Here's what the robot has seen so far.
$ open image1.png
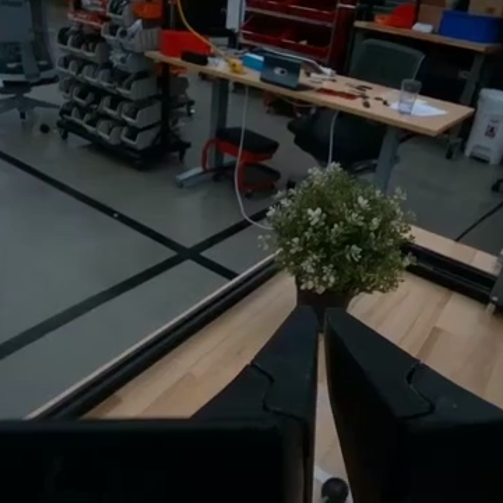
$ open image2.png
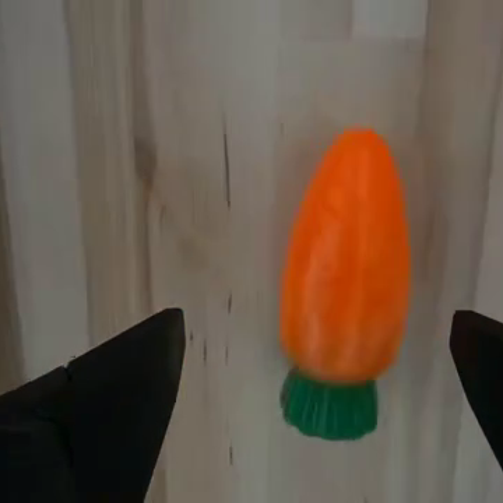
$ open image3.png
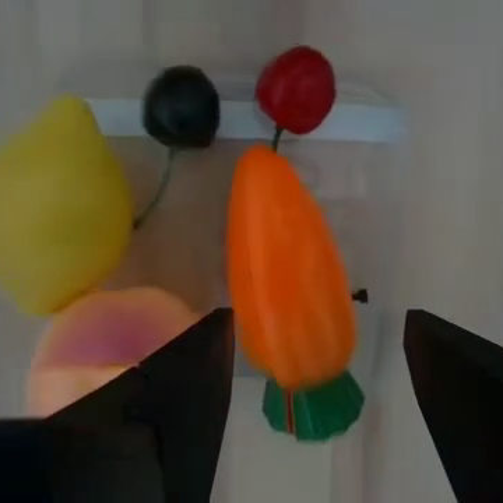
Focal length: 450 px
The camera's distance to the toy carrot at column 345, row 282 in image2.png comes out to 121 millimetres.
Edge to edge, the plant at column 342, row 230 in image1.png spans 179 millimetres.
